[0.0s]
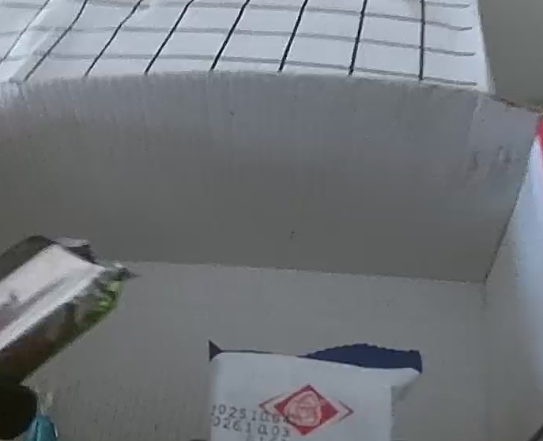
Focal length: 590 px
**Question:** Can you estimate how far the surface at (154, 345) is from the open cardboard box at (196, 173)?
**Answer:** approx 82 mm

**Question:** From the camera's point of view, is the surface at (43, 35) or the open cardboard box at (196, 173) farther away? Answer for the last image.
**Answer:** I'd go with the surface at (43, 35).

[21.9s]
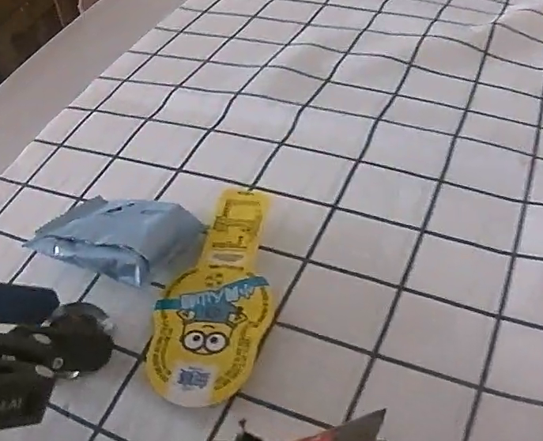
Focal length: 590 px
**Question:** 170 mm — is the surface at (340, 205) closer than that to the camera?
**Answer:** no

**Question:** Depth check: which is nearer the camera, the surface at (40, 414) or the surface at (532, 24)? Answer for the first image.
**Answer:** I'd say the surface at (40, 414).

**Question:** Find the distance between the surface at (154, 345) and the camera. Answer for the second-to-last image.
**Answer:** Close to 263 mm.

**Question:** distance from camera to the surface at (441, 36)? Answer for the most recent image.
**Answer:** I'd estimate 415 mm.

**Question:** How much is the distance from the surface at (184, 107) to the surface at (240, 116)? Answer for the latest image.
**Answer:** Around 42 mm.

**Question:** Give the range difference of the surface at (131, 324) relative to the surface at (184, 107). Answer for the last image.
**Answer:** Roughly -120 mm.

